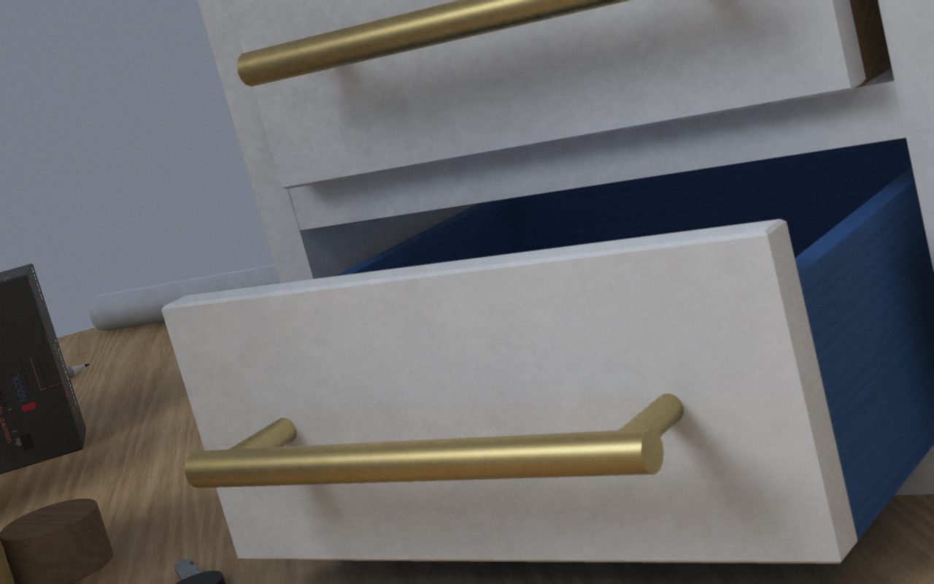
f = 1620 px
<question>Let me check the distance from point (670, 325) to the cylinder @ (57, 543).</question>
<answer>291 mm</answer>
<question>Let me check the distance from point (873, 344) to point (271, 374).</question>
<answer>178 mm</answer>
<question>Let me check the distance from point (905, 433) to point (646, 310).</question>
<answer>93 mm</answer>
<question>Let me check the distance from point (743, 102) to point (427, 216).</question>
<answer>206 mm</answer>
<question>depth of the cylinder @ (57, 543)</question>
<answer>598 mm</answer>
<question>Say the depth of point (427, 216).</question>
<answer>638 mm</answer>
